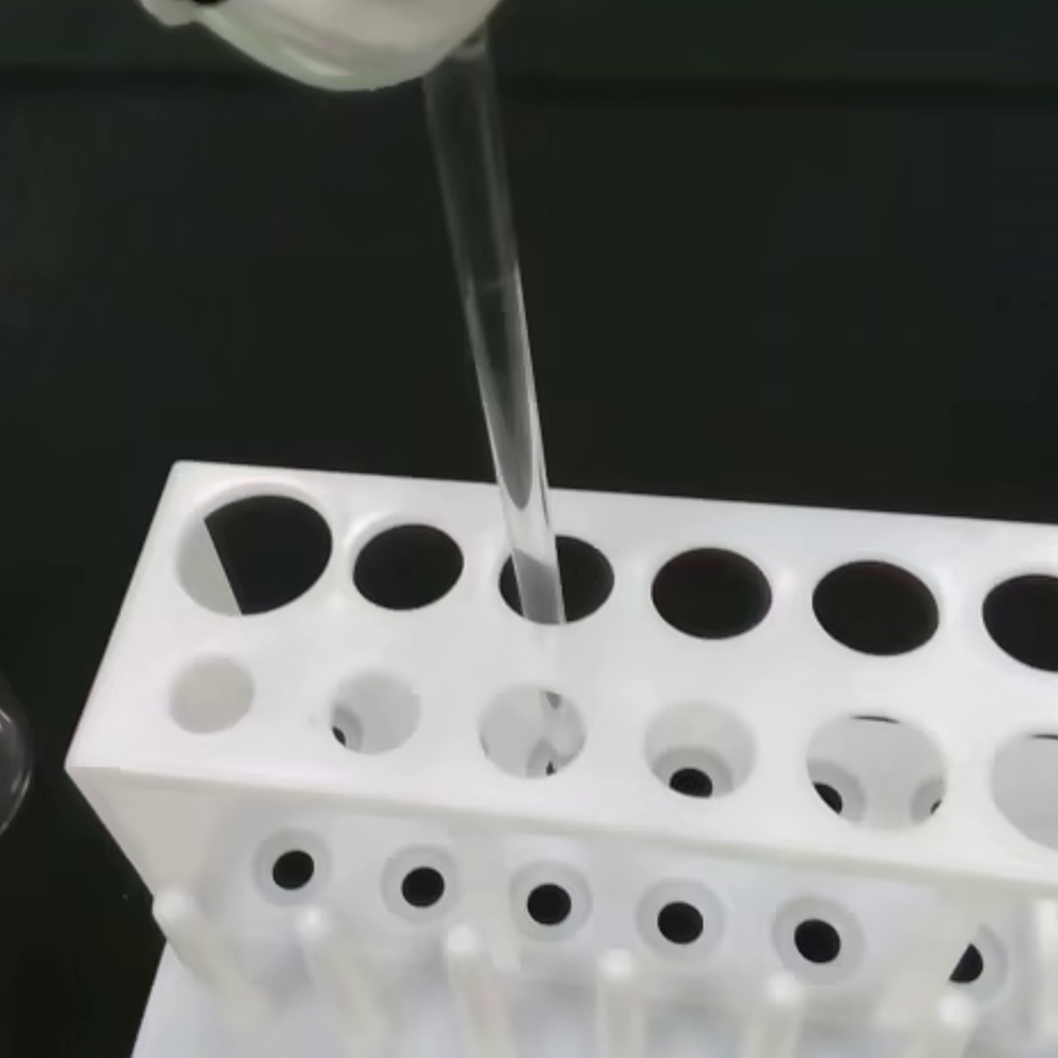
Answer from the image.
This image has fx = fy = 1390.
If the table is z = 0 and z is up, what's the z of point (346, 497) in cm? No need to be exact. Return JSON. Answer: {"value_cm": 9}
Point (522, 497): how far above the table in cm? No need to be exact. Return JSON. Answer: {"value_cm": 12}
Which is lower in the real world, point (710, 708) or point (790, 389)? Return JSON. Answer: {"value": "point (790, 389)"}
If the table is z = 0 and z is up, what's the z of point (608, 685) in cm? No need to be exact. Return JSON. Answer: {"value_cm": 9}
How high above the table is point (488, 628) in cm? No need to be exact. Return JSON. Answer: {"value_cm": 9}
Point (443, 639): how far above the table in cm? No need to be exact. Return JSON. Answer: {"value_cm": 9}
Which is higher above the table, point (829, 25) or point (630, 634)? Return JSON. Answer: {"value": "point (630, 634)"}
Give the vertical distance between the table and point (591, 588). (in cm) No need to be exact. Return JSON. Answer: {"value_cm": 8}
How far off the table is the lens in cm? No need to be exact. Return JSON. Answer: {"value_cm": 30}
